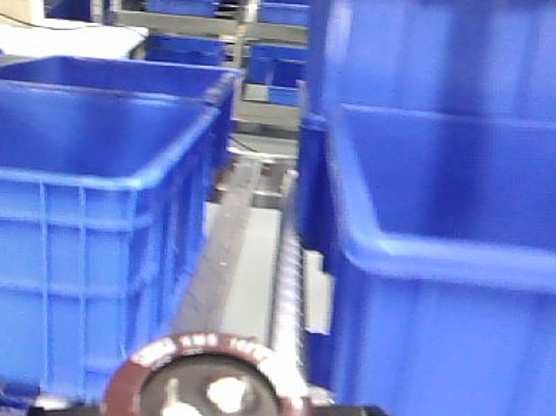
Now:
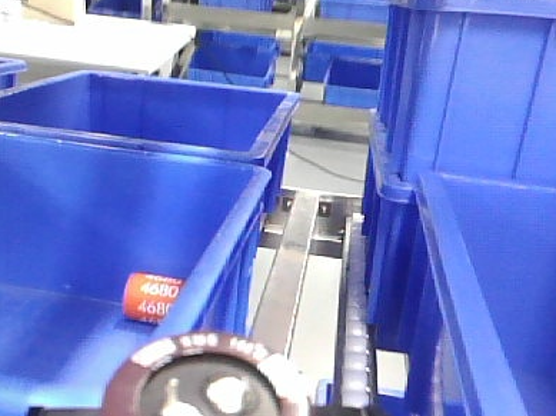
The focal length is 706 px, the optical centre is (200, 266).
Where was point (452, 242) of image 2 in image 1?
[344, 135]
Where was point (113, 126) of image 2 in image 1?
hidden
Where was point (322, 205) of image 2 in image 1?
[264, 165]
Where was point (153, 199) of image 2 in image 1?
[128, 135]
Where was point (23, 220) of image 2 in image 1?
[24, 157]
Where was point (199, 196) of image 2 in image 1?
[164, 131]
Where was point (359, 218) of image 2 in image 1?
[294, 173]
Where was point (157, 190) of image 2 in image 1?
[131, 128]
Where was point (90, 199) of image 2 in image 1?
[78, 137]
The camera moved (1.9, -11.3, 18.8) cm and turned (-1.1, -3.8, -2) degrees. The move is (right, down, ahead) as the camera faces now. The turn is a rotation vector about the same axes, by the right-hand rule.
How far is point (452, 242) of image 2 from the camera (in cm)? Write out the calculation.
Same point in image 1: (344, 135)
Lens distortion: small
With the camera's turn undone = (344, 135) rotated by (1.1, 3.8, 2) degrees = (399, 125)
Disparity in y = 125 - 242 = -117 px
Pixels from centre = 125 - 266 = -141 px
Depth = (focal length * move down - pixels from centre * move ahead) / disparity = (706 * (-11.3) - (-141) * 18.8) / (-117) = (-7977.8 - (-2650.8)) / (-117) = -5327 / (-117) = 45.5 cm
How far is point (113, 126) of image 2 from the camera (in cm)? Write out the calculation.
Same point in image 1: hidden, so can't triangulate
Estimated depth ≈ 111.8 cm
